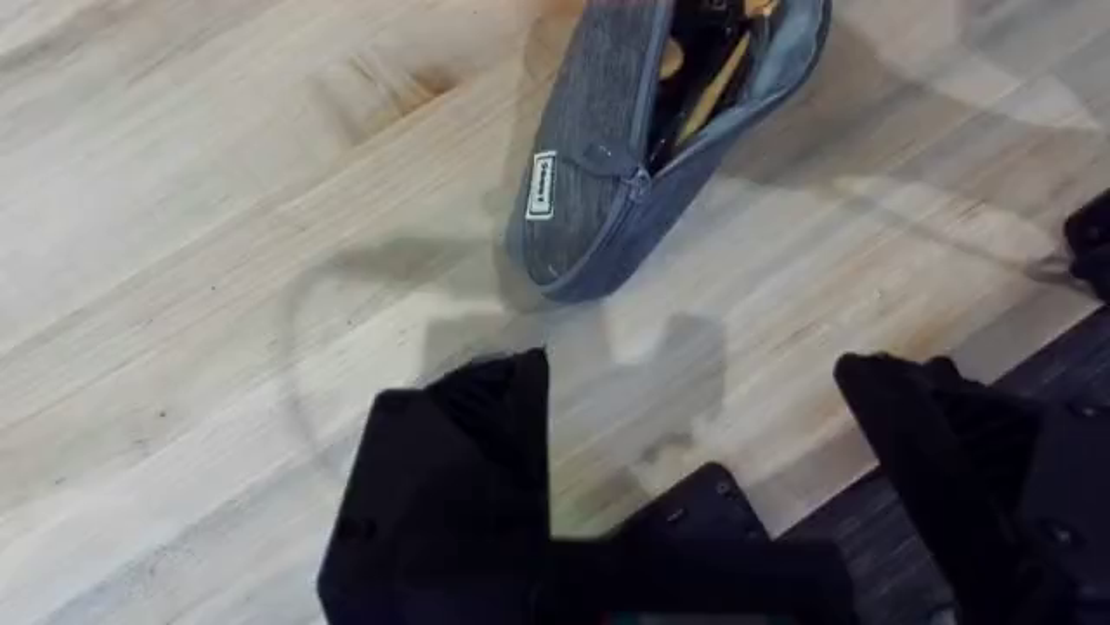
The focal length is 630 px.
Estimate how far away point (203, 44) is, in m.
0.36
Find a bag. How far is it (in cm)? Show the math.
Pixel: (680, 70)
Endpoints: (570, 42), (713, 171)
Span in the image = √((713 − 570)² + (171 − 42)²) = 193 px
Physical span ≈ 10.3 cm
Distance = focal length × physical span ÷ span in the image = 630 × 10.3 ÷ 193 = 33.6 cm
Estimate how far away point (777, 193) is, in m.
0.41
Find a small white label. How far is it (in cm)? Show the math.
Pixel: (541, 202)
Endpoints: (539, 220), (543, 154)
Span in the image = √((543 − 539)² + (220 − 154)²) = 66 px
Physical span ≈ 3.6 cm
Distance = focal length × physical span ÷ span in the image = 630 × 3.6 ÷ 66 = 34.4 cm
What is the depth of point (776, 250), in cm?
41.7
